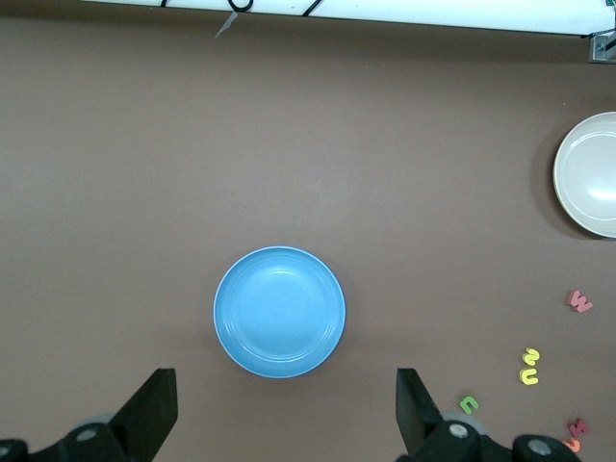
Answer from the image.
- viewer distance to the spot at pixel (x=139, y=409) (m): 0.118
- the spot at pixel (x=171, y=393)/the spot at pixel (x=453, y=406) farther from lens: spot at pixel (x=453, y=406)
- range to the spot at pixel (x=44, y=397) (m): 0.574
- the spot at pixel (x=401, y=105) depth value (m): 0.594
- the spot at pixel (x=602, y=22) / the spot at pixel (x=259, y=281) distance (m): 0.655
